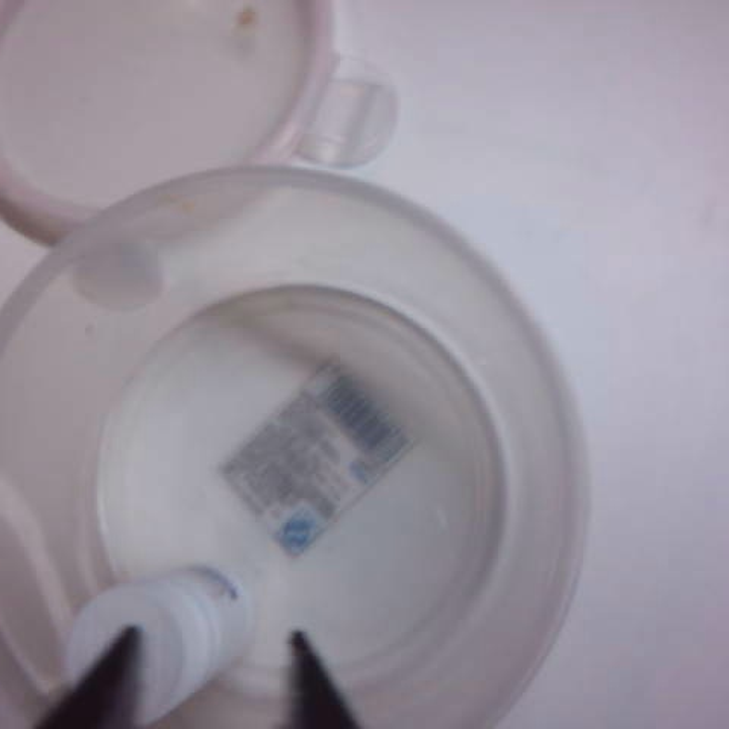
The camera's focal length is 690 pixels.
remaining fingertip advance to the printed label at pixel (325, 448): 12.7 cm
jaw tips to the lid at pixel (73, 105) forward along the tool axis: 24.0 cm
lateral correction for the printed label at pixel (325, 448): right
offset from gripper axis to the lid at pixel (73, 105): 8.1 cm to the left, 2.2 cm up
